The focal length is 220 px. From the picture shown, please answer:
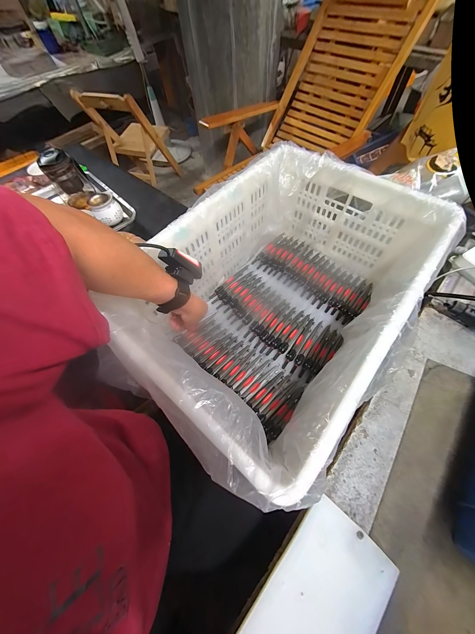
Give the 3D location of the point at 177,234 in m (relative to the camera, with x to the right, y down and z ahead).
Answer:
(-0.096, -0.133, 0.360)

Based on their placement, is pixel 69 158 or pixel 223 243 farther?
pixel 69 158

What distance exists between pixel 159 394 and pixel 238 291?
1.084 feet

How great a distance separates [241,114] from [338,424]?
1269 millimetres

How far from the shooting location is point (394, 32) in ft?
2.822

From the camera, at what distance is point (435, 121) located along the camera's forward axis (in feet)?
2.083

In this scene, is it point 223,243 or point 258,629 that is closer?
point 258,629

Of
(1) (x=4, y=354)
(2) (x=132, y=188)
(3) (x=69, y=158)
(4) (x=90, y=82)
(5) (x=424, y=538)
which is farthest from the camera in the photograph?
(4) (x=90, y=82)

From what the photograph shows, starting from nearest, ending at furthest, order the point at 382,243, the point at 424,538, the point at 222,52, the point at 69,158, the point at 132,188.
the point at 424,538 < the point at 382,243 < the point at 69,158 < the point at 132,188 < the point at 222,52

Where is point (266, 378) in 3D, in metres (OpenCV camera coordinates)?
(0.056, 0.116, 0.421)

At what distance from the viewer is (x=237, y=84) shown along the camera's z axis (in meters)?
1.071

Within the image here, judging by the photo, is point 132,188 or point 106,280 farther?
point 132,188

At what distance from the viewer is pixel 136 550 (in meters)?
0.217

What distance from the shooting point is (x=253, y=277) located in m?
0.540

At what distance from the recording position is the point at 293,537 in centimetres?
24.5

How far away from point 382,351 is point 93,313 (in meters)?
0.295

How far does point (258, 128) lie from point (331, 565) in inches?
64.83

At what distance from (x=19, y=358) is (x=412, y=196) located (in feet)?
1.765

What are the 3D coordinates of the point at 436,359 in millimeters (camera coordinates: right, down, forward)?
(294, 63, 328)

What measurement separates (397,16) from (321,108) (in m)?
0.327

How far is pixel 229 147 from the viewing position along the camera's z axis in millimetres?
1074

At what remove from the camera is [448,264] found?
0.412 m

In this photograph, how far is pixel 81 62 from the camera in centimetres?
131.8
